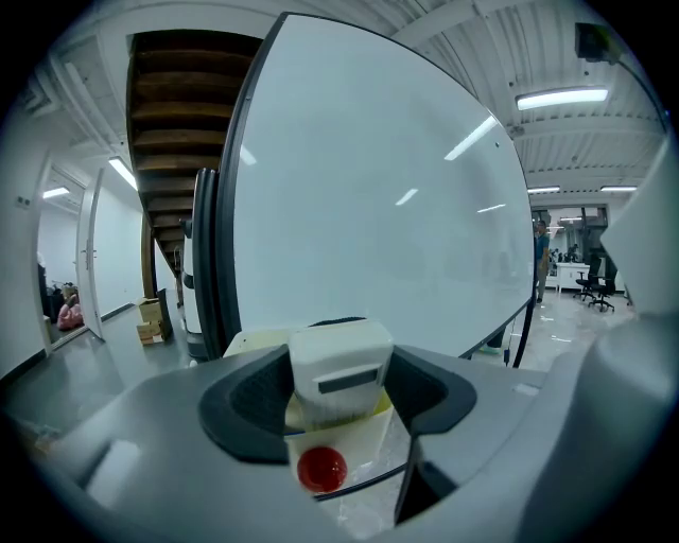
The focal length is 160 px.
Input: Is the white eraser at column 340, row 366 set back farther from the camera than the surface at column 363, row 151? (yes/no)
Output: No.
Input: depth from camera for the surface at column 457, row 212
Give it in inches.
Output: The depth is 10.1 inches.
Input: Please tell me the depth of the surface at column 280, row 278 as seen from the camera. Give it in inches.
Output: 6.7 inches or so.
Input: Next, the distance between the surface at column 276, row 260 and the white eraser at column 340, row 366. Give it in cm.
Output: Just about 13.0 centimeters.
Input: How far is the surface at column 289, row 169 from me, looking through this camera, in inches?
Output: That's 6.4 inches.
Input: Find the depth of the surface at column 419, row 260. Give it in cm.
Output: The surface at column 419, row 260 sits about 22.8 centimeters away.
